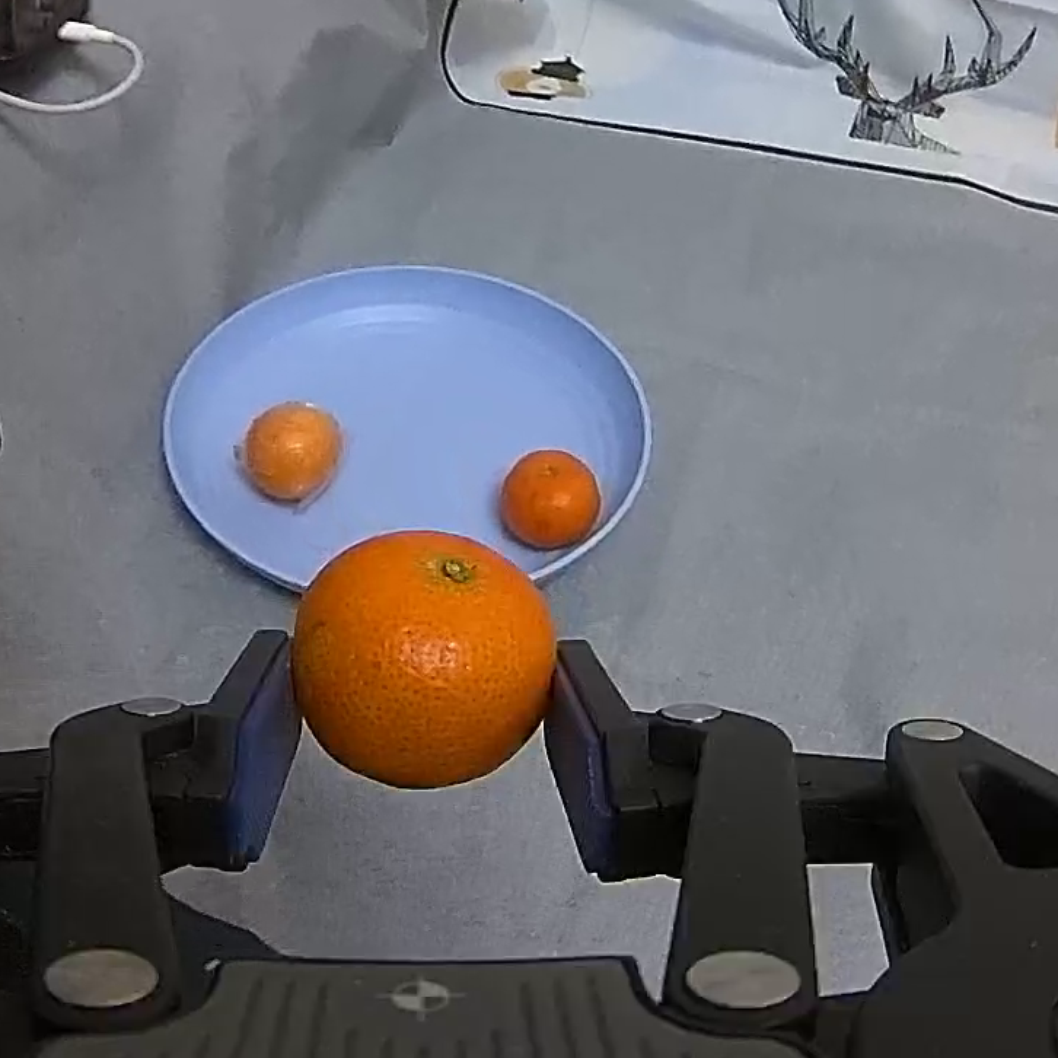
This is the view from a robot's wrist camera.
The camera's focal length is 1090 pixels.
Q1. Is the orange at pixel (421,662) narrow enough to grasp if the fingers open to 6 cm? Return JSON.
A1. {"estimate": true}

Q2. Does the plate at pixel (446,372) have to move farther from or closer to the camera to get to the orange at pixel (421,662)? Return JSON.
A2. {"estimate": "closer"}

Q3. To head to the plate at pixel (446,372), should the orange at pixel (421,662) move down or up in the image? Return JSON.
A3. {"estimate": "up"}

